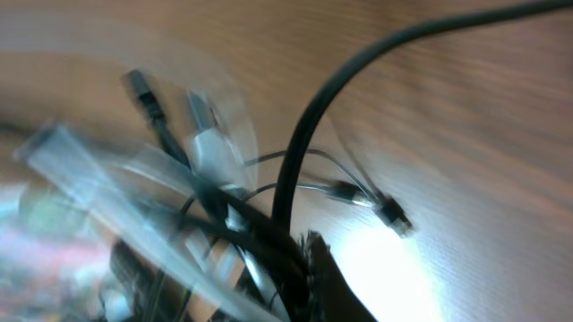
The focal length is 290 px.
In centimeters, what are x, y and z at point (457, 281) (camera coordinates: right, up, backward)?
(13.7, -9.6, -22.7)

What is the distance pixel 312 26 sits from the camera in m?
0.290

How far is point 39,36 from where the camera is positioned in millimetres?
670

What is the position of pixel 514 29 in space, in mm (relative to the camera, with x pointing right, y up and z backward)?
(156, 88, -195)

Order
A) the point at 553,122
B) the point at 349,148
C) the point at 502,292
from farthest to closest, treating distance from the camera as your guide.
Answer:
the point at 349,148
the point at 502,292
the point at 553,122

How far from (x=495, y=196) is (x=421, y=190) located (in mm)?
50

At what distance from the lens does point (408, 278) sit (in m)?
0.251

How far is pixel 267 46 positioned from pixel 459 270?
285 millimetres

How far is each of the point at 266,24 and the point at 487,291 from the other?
32.4 cm

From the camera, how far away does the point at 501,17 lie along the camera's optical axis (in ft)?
0.651

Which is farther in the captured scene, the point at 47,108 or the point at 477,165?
the point at 47,108

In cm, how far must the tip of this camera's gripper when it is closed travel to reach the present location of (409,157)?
18.5

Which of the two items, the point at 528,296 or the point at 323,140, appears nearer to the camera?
the point at 528,296

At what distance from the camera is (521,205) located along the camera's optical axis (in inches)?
7.84

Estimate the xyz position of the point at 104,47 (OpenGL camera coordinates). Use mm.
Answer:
(-370, 231, -593)

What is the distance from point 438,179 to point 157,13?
0.472 metres

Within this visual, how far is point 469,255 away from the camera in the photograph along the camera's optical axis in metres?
0.221

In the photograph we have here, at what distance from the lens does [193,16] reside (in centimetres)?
40.6

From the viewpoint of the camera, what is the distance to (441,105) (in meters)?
0.225

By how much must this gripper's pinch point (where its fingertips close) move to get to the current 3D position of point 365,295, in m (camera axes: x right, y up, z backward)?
(0.079, -0.096, -0.182)

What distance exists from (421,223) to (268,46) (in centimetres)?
24.1

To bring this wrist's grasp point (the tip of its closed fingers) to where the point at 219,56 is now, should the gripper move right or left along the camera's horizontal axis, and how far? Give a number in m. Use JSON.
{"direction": "left", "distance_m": 0.083}

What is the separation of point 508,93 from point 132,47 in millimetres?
553

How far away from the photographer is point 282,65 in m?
0.317

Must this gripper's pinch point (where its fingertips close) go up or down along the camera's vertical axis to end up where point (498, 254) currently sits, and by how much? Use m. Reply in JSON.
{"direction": "down", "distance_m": 0.034}

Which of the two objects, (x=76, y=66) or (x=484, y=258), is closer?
(x=484, y=258)

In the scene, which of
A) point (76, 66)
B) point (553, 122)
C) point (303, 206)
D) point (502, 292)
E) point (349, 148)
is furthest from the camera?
point (76, 66)
